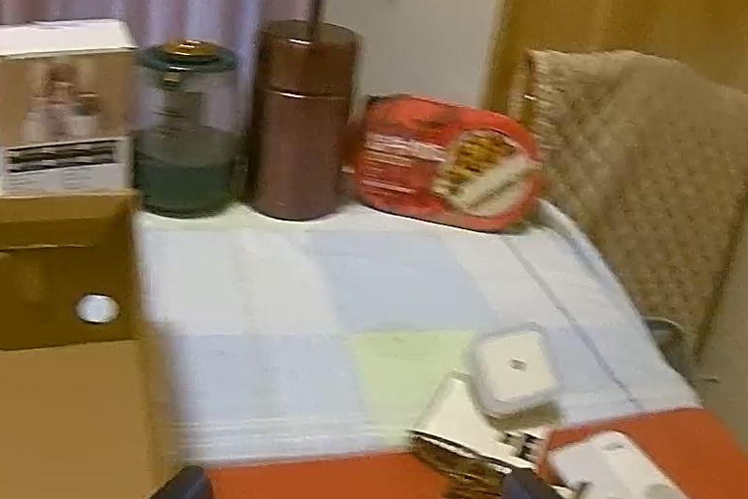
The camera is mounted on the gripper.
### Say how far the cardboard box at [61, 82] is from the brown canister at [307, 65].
roughly 236 millimetres

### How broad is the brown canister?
roughly 96 millimetres

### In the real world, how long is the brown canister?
roughly 202 millimetres

